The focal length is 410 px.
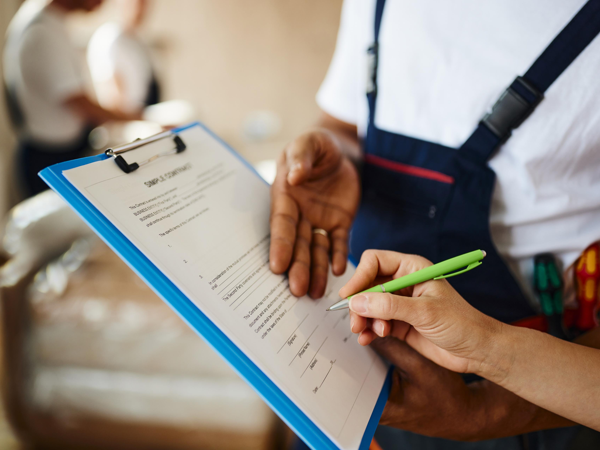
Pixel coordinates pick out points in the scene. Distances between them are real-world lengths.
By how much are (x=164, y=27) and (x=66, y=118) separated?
1481 mm

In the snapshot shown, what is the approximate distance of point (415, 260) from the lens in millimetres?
469

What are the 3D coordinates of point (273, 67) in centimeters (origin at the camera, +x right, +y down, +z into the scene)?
(-20, -120, 312)

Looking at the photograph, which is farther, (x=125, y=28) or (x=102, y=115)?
(x=125, y=28)

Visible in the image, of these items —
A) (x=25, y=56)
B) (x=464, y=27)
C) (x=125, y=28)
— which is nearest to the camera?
(x=464, y=27)

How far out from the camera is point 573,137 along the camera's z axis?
21.9 inches

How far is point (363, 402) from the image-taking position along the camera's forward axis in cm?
49

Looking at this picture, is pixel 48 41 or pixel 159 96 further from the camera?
pixel 159 96

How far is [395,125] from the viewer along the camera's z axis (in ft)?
2.31

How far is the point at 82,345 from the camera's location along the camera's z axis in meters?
1.39

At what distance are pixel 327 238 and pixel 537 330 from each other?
301mm

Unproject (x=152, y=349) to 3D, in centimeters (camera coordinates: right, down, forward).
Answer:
(-50, 42, 138)

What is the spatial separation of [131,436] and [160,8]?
2886 millimetres

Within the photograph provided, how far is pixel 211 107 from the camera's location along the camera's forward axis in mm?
3300

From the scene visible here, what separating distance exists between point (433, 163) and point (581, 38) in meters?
0.24

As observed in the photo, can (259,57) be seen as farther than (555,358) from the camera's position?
Yes

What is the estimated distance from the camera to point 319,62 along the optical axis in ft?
10.1

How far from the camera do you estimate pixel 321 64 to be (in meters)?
3.08

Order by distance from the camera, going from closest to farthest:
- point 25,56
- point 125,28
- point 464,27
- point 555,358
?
point 555,358 < point 464,27 < point 25,56 < point 125,28

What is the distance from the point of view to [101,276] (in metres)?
1.50

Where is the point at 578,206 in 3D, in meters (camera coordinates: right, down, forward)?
(0.40, -0.03, 0.59)

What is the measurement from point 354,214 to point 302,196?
11cm

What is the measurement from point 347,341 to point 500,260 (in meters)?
0.28
